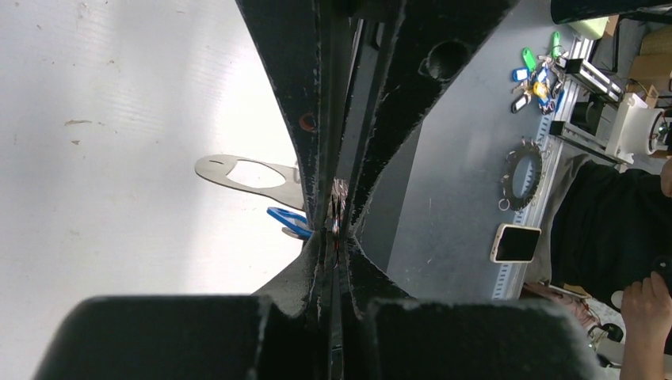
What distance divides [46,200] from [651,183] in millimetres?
1238

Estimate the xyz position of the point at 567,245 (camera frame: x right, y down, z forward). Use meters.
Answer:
(0.632, 0.147, 0.948)

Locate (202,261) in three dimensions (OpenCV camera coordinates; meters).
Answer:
(-0.145, 0.072, 0.361)

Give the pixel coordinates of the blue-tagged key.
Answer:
(287,222)

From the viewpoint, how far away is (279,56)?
0.08 m

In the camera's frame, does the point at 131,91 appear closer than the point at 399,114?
No

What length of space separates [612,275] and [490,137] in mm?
614

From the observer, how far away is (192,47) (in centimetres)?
31.3

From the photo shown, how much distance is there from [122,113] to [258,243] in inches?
7.33

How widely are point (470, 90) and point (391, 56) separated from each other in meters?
0.53

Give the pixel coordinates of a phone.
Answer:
[515,242]

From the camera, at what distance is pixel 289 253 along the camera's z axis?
41.9 centimetres

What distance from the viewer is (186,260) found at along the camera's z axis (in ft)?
1.15

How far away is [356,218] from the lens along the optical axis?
0.405 feet

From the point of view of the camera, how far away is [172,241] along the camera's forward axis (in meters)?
0.34

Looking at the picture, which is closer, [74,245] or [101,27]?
[101,27]

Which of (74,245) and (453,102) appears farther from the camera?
(453,102)

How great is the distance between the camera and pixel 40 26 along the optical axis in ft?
0.83

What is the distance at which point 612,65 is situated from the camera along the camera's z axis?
2724 millimetres
